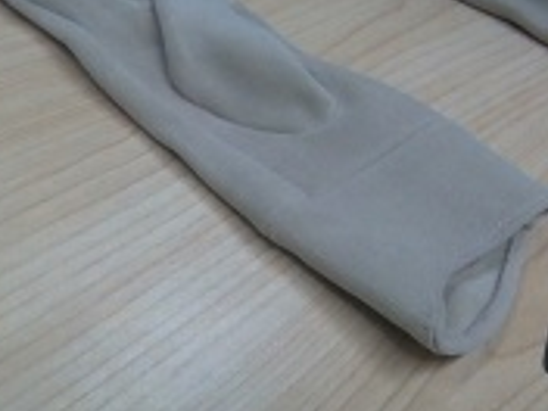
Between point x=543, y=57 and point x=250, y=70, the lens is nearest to point x=250, y=70.
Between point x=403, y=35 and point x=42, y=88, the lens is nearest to point x=42, y=88.
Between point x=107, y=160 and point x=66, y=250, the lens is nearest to point x=66, y=250.
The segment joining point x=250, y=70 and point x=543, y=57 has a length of 0.138 m.
